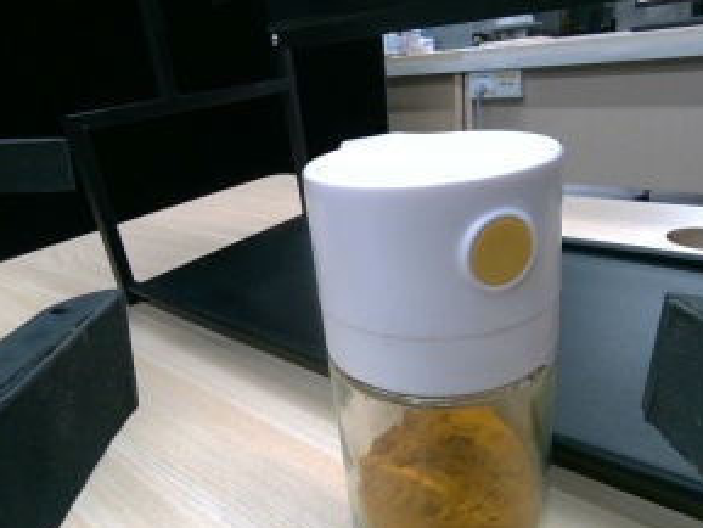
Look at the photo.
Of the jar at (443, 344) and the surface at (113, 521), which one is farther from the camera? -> My answer is the surface at (113, 521).
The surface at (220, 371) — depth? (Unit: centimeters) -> 30.0 cm or so.
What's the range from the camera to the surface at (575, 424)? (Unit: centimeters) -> Roughly 22.7 cm.
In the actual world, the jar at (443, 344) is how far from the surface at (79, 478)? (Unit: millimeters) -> About 78 mm apart.
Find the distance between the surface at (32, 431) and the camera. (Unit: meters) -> About 0.068 m.
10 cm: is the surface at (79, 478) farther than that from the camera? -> No.
